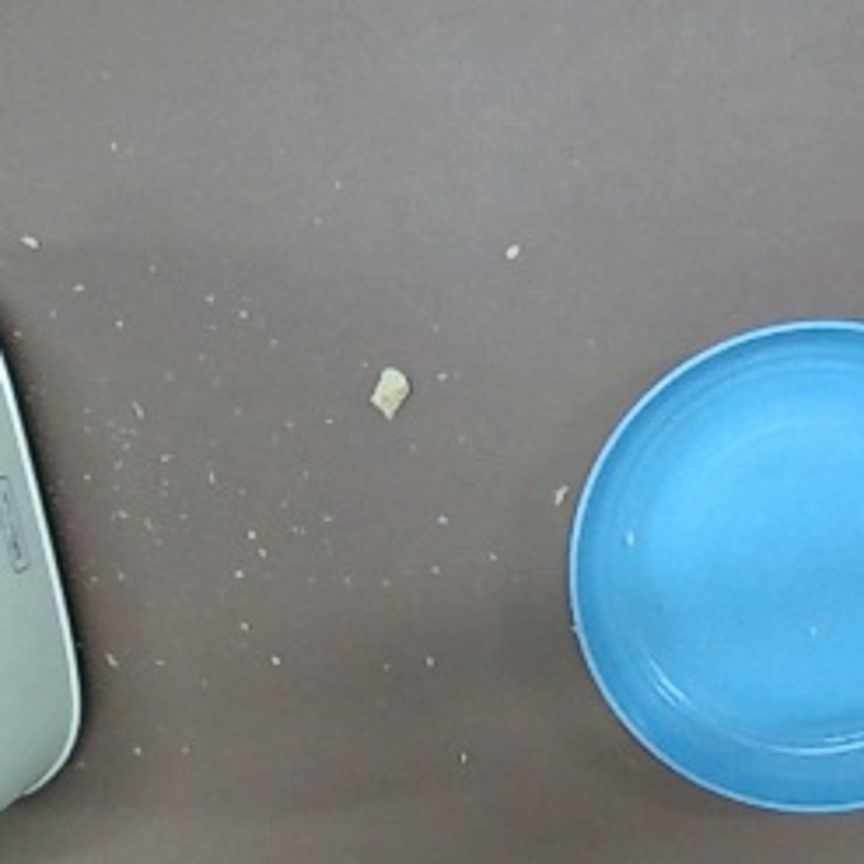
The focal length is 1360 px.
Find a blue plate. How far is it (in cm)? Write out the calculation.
Pixel: (823, 529)
Opposite edges: (820, 323), (820, 809)
Apparent size = 809 - 323 = 486 px
Physical size ≈ 19.8 cm
Distance from the camera = focal length × physical size / apparent size = 1360 × 19.8 / 486 = 55.4 cm
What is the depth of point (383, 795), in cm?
57.8
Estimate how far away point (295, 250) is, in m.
0.54
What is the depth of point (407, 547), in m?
0.56
